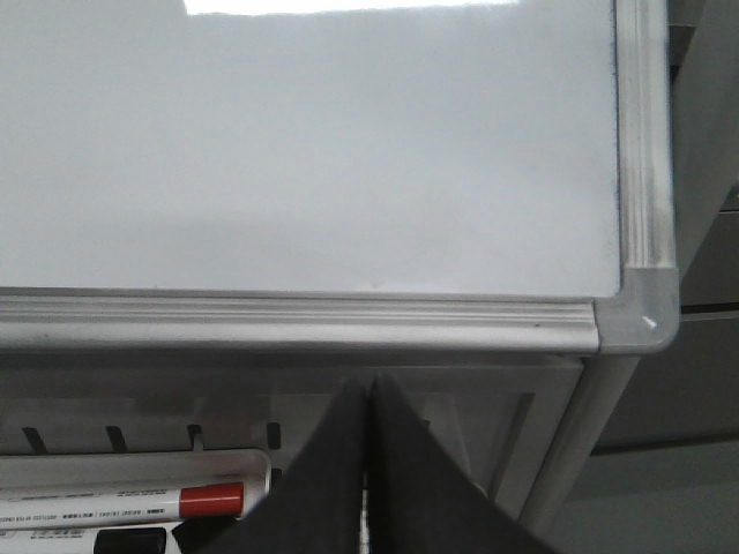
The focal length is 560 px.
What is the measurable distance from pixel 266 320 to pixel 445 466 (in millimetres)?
124

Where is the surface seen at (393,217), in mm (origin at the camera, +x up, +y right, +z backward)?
(17, 7, -201)

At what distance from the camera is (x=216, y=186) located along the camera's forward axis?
196 mm

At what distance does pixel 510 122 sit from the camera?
206 mm

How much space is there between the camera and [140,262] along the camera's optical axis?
0.193 m

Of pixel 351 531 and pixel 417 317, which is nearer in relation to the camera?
pixel 351 531

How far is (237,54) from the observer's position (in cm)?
19.9

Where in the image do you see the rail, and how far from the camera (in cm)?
(289, 320), 19.5 cm

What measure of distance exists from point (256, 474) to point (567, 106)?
234mm

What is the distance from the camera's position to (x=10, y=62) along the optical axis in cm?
19.1

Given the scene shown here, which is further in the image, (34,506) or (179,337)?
(34,506)

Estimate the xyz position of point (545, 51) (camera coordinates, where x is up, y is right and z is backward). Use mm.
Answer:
(78, 63, -208)

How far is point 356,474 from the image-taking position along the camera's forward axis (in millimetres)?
78

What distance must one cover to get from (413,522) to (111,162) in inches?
6.70

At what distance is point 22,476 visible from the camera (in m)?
0.291

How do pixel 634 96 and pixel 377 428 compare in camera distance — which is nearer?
pixel 377 428

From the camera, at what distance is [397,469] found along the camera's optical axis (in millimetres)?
79

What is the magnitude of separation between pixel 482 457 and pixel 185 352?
173 millimetres
